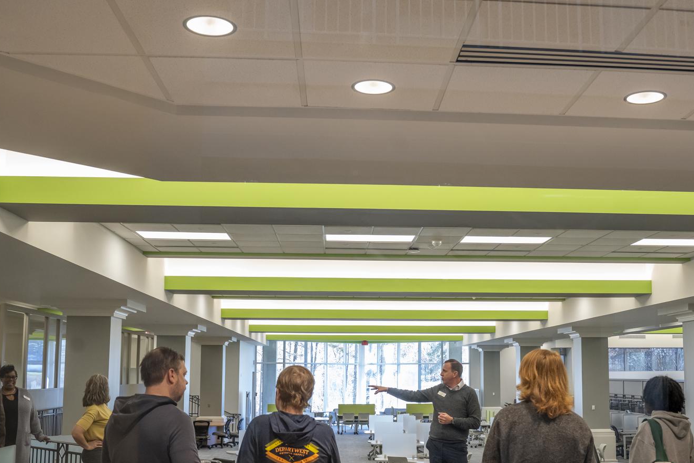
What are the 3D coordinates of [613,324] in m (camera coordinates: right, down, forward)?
(5.29, 1.85, 14.27)

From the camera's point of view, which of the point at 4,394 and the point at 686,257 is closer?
the point at 4,394

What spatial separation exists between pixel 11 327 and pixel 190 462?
13918 mm

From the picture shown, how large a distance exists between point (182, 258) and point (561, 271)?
18.4 ft

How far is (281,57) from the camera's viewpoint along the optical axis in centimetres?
313

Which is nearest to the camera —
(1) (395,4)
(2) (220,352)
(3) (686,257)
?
(1) (395,4)

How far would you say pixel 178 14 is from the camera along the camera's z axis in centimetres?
280

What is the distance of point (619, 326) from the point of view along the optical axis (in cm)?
1473

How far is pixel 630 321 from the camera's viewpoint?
13.5 metres

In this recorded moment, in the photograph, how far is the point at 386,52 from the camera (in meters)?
3.04

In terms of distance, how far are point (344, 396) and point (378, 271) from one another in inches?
893

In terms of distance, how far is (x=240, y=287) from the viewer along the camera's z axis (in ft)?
36.1

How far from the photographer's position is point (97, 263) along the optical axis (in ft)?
25.9

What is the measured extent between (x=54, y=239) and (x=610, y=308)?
8766 mm

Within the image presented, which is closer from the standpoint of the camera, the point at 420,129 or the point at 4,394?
the point at 420,129

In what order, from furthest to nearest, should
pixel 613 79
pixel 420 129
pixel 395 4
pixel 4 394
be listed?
pixel 4 394 > pixel 420 129 > pixel 613 79 > pixel 395 4

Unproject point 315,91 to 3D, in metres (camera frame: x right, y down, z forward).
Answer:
(-0.14, -0.65, 3.51)

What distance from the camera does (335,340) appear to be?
30057mm

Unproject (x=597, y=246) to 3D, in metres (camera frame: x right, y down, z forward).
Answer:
(2.80, 0.16, 8.09)

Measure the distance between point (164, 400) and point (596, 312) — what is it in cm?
1046

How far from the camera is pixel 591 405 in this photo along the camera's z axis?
15.1 meters

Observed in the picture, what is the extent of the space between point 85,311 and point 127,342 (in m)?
11.5

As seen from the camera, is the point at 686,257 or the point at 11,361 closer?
the point at 686,257
